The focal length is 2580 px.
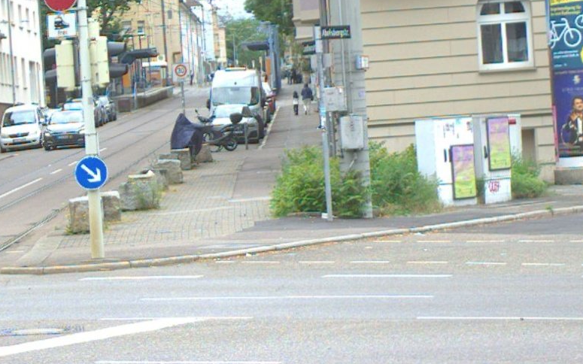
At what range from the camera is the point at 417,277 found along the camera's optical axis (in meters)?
27.2

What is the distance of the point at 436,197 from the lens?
41.7m

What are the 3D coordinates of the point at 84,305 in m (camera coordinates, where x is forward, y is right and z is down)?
(24.40, -1.97, 1.17)

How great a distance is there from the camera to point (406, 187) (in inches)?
1647

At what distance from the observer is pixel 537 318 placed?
70.5 ft

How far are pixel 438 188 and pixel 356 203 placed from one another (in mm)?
2221

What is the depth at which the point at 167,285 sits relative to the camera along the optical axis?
88.7ft

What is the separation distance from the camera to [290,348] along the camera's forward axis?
62.5 ft

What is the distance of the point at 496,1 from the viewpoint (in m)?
54.2

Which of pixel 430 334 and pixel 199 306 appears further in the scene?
pixel 199 306

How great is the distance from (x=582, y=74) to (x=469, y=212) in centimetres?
1191

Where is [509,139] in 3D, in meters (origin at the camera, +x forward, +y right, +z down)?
(43.81, 3.66, -0.71)

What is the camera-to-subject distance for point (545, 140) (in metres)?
48.7

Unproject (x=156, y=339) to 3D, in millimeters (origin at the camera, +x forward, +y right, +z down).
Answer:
(20197, -1053, 1227)

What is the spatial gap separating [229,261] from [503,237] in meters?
5.03

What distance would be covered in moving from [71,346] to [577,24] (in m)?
31.7

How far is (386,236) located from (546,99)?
20178 mm

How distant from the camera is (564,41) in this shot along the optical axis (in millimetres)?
54163

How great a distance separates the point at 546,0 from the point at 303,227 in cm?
1964
